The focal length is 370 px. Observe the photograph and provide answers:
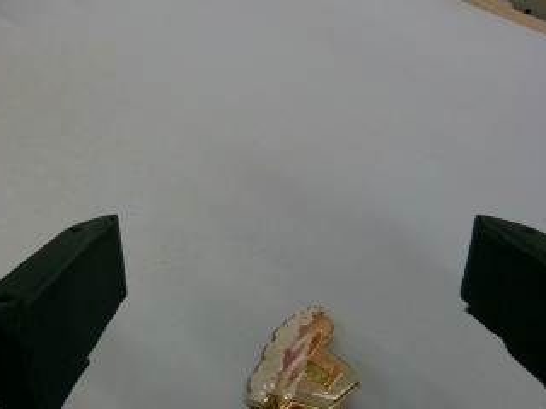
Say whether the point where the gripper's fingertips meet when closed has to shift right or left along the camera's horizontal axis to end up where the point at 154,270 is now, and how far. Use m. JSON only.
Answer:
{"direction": "left", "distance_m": 0.048}

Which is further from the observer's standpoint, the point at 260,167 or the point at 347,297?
the point at 260,167

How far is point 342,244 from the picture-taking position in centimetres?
15.6

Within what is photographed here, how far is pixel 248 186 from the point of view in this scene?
0.165m

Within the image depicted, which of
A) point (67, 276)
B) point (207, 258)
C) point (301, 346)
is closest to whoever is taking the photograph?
point (67, 276)

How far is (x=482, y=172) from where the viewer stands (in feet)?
0.651

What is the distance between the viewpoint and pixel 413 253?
16.0 cm

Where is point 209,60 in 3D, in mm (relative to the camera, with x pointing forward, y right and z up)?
(215, -37, 84)

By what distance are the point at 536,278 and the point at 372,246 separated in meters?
0.085

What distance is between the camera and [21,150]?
15.4 centimetres

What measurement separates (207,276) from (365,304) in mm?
61

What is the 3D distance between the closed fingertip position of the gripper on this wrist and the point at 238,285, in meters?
0.038

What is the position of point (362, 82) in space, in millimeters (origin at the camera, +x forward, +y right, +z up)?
(229, 55, 75)

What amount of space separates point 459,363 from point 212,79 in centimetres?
17.7

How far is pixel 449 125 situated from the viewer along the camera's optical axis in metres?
0.218

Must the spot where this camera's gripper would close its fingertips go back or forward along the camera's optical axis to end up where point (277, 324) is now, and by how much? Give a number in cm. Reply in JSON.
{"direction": "forward", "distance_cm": 1.8}

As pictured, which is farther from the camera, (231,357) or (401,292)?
(401,292)

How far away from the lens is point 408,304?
0.145m

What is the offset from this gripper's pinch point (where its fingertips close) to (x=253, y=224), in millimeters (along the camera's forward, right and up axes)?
(41, -13, -2)

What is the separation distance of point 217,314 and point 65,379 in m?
0.066

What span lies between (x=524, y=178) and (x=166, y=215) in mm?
186

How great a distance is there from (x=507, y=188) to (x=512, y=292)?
138 mm

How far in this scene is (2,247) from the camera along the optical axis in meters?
0.128

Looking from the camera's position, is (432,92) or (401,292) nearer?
(401,292)

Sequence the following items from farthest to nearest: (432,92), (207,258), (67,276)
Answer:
(432,92)
(207,258)
(67,276)

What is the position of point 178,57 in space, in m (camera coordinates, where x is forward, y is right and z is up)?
(0.212, -0.055, 0.085)

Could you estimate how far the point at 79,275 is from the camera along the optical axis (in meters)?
0.069
